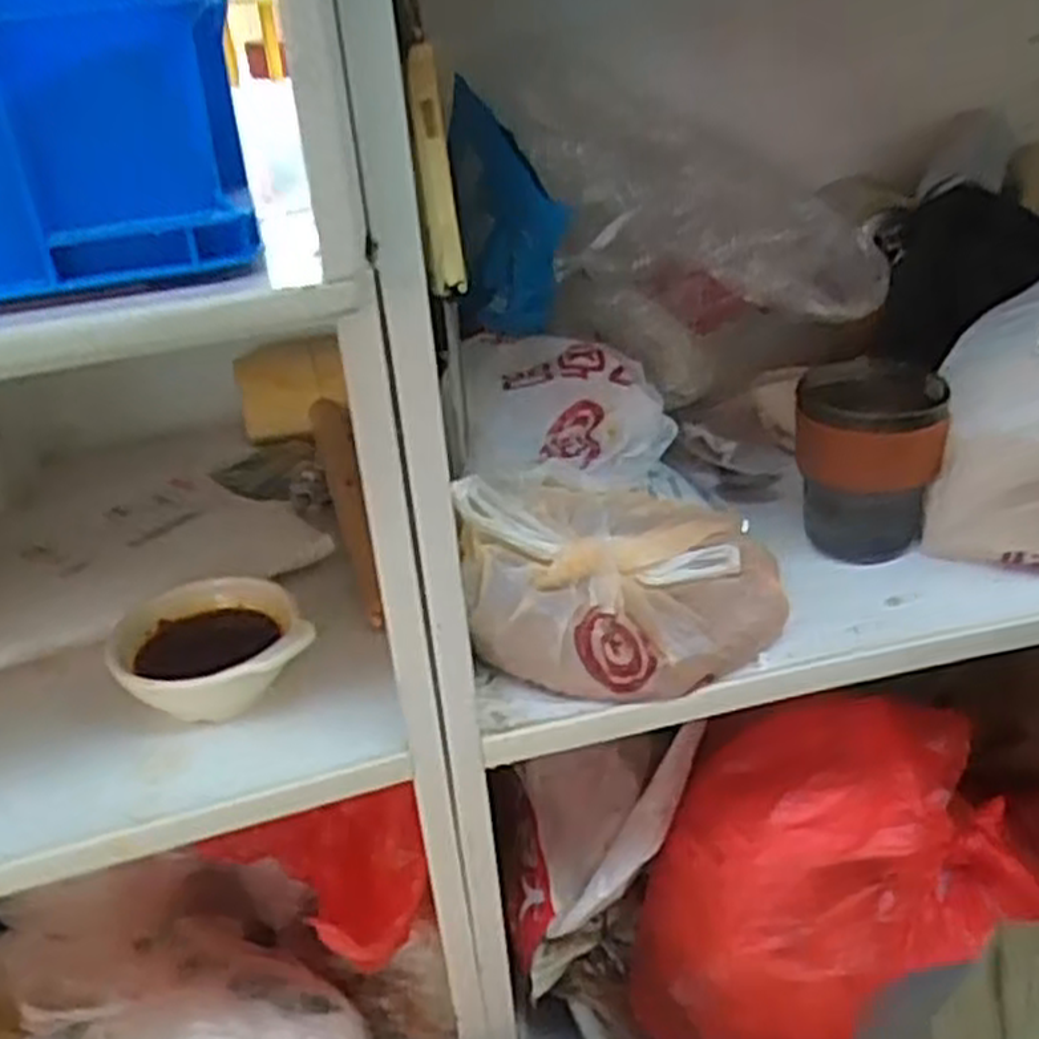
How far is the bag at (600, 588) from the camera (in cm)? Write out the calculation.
Endpoints: (463, 593), (786, 593)
Real size: about 18.5 cm
Apparent size = 786 - 463 = 323 px
Focal length: about 1040 px
Depth = focal length * real size / apparent size = 1040 * 18.5 / 323 = 59.6 cm
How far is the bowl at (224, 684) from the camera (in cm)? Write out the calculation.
Endpoints: (107, 643), (312, 643)
Real size: about 11.4 cm
Apparent size = 312 - 107 = 205 px
Depth = focal length * real size / apparent size = 1040 * 11.4 / 205 = 57.8 cm
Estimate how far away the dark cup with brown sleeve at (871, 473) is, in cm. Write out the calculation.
Endpoints: (871, 358), (871, 565)
Real size: about 13.2 cm
Apparent size = 565 - 358 = 207 px
Depth = focal length * real size / apparent size = 1040 * 13.2 / 207 = 66.3 cm
